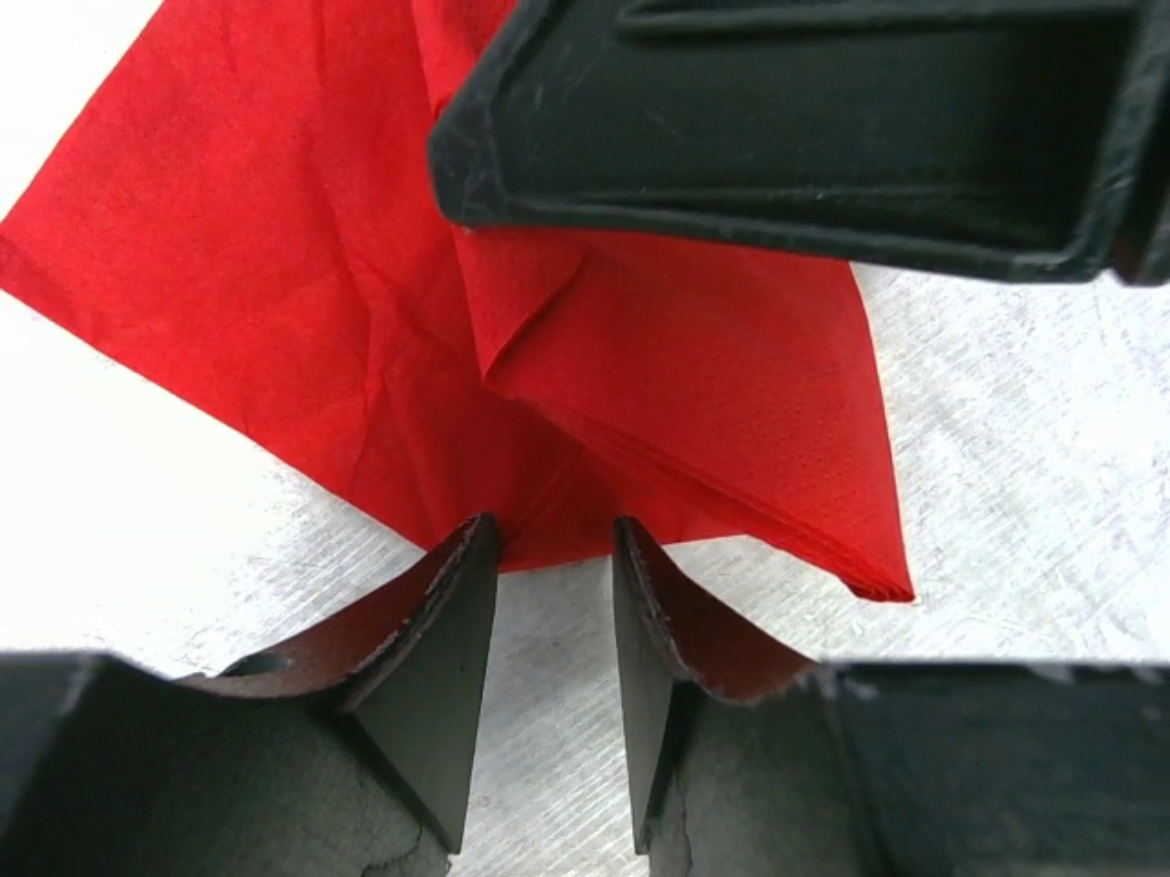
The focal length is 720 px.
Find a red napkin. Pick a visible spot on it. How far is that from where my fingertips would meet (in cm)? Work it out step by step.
Where the fingertips would meet: at (556, 529), depth ≈ 14.9 cm
Red napkin: at (229, 227), depth ≈ 13.2 cm
Forward = object depth - fingertip depth = 13.2 - 14.9 = -1.7 cm
Right of the fingertips ≈ -6.0 cm
Down from the fingertips ≈ -5.8 cm
Total distance = sqrt(forward^2 + right^2 + down^2) = sqrt((-1.7)^2 + (-6.0)^2 + (-5.8)^2) = 8.5 cm
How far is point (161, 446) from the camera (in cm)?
13.6
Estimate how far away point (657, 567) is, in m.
0.11
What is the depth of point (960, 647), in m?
0.18
